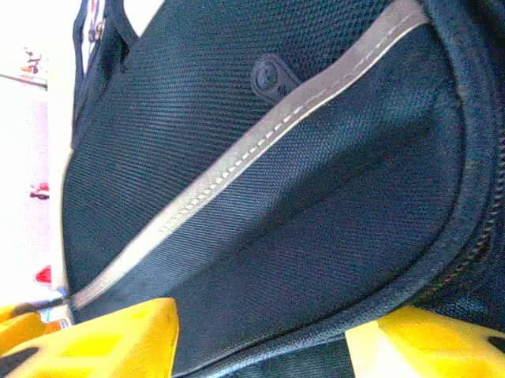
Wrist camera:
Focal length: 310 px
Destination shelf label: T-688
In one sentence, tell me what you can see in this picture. I see a close-up of a dark bag with a pale grey strip and a zip, with my yellow gripper fingers at the bottom edge and a bright, washed-out background on the left.
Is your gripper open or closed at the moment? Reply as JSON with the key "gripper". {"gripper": "open"}
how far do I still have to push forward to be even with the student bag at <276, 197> Approx. 0.02 m.
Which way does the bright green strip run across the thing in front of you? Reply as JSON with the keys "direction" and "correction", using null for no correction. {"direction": "diagonal", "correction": "The strip is pale grey, not bright green."}
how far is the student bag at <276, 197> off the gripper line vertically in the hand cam Move 0.03 m up.
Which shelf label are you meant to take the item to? The item should go to the shelf labelled T-688.
